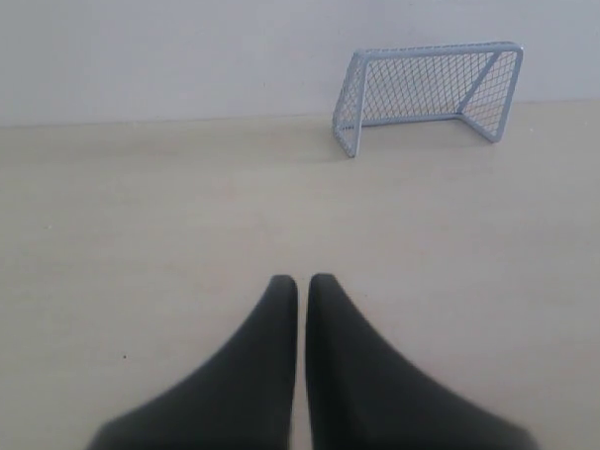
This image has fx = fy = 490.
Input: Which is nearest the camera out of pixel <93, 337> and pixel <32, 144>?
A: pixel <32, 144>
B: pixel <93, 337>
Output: B
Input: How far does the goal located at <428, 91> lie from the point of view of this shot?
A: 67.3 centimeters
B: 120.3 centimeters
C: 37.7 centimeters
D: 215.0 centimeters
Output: A
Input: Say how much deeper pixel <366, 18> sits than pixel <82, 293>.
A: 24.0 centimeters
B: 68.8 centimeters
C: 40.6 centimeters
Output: A
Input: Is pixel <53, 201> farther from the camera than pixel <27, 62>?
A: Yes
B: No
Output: B
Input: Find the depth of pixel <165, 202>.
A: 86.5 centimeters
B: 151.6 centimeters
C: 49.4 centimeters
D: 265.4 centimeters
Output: C
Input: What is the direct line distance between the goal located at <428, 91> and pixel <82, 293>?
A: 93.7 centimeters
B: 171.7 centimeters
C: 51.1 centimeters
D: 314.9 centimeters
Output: C
